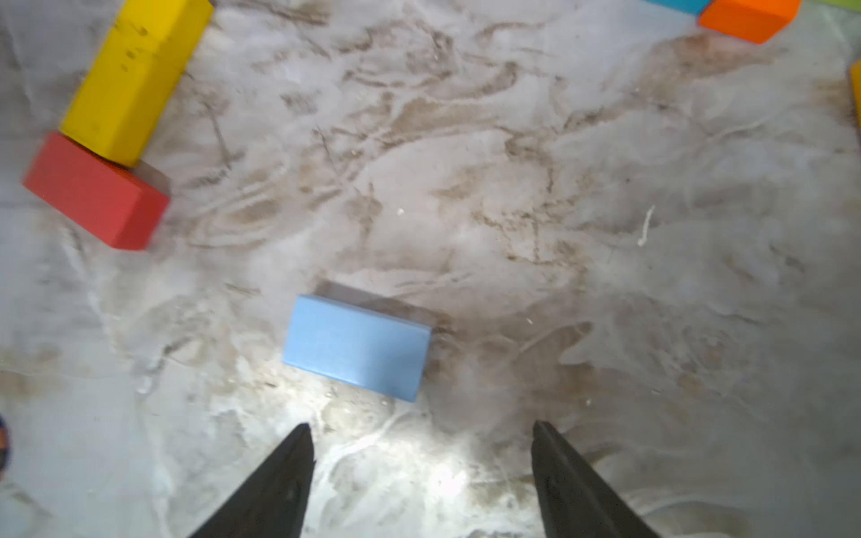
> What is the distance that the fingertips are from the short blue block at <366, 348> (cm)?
4.5 cm
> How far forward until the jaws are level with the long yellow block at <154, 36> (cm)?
11.2 cm
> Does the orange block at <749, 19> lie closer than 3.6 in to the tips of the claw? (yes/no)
no
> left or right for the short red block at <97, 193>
left
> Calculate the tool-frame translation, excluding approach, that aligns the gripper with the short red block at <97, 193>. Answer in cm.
left by 15.5 cm, then up by 5.4 cm
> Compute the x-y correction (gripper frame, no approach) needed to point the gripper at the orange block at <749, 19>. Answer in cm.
right by 13.4 cm, then up by 11.8 cm
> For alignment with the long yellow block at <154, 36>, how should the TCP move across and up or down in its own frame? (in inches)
left by 5.2 in, then up by 4.6 in
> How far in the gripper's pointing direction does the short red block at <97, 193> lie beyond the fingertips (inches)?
3.0 in
